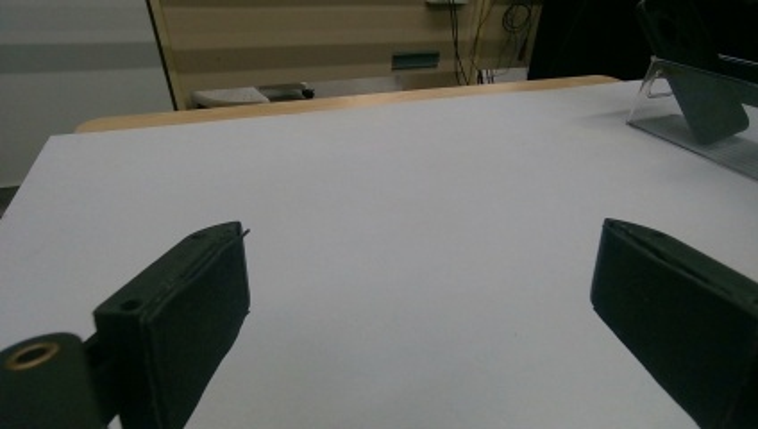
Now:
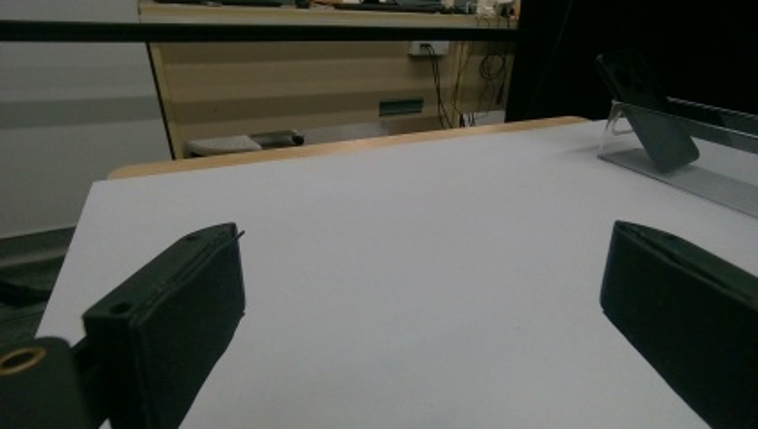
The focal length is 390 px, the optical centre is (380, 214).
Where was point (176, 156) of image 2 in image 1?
[178, 107]
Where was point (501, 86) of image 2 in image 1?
[524, 40]
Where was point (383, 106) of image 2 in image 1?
[396, 59]
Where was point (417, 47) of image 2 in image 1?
out of view
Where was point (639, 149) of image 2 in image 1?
[676, 115]
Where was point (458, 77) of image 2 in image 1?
[478, 29]
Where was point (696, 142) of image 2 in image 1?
[747, 109]
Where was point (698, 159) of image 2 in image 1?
[745, 130]
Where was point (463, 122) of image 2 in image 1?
[482, 79]
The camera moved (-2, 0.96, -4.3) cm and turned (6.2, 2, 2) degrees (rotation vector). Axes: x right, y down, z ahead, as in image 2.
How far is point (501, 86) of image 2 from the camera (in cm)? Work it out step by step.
Same point in image 1: (524, 40)
Lens distortion: small
Without the rotation = (524, 40) rotated by (-6.2, -2, -2) degrees = (498, 86)
Shift in x = 498 - 501 = -3 px, too small to triangulate
Estimated depth: about 182.3 cm
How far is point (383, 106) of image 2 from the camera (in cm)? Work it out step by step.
Same point in image 1: (396, 59)
Lens distortion: small
Without the rotation = (396, 59) rotated by (-6.2, -2, -2) degrees = (378, 106)
Shift in x = 378 - 383 = -5 px, too small to triangulate
Estimated depth: about 163.4 cm
